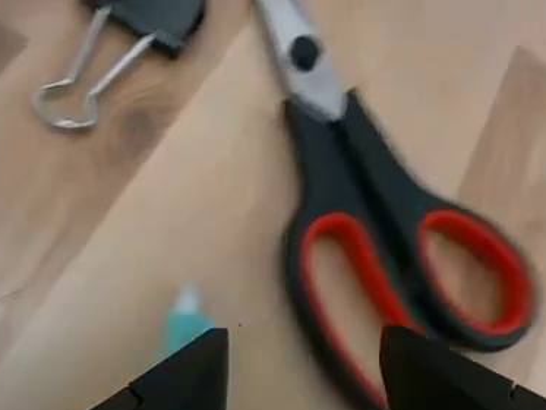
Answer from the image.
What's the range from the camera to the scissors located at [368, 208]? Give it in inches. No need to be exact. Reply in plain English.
That's 5 inches.
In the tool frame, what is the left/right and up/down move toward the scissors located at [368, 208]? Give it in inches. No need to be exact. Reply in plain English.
I'd say 1 inch to the right and 1 inch up.
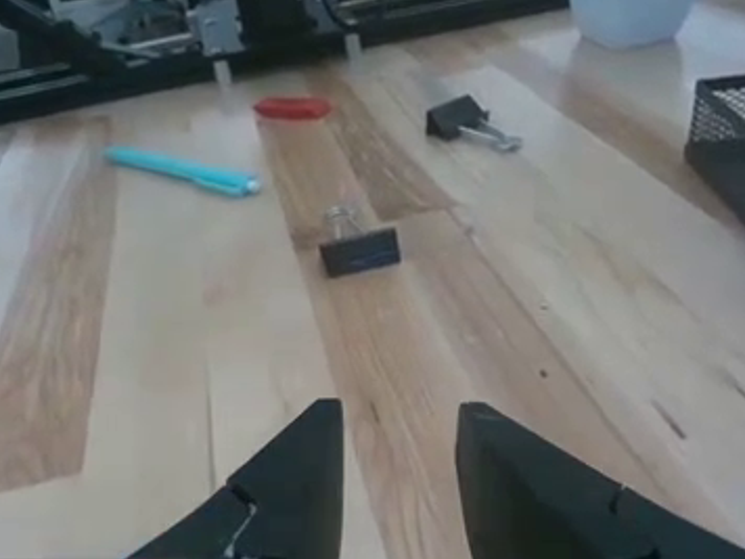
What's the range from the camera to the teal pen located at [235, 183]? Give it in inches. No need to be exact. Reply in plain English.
That's 15 inches.
